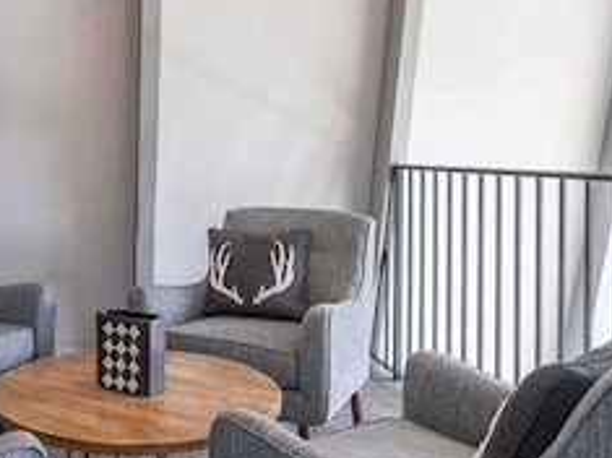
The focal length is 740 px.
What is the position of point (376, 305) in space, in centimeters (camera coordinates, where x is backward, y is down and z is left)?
(-407, 39, -32)

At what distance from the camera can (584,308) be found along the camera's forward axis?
411cm

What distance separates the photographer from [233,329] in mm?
2981

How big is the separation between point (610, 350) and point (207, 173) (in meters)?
2.53

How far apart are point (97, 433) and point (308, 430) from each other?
1.28 metres

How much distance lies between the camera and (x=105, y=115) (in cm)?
356

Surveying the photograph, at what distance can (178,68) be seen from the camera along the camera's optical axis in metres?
3.60

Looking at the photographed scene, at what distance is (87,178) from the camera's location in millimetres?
3609

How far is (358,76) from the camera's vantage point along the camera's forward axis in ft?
12.6

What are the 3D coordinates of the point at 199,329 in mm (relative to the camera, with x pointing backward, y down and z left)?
(-2961, 396, 442)

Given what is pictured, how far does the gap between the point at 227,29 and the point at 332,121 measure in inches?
27.9

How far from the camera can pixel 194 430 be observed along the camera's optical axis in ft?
5.74

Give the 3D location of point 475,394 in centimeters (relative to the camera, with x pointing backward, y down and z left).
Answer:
(-199, 40, -39)

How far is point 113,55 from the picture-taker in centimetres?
350

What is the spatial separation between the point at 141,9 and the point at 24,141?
0.88 metres

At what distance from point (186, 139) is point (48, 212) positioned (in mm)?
792

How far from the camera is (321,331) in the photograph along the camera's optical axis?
8.89 feet

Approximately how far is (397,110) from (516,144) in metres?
0.71
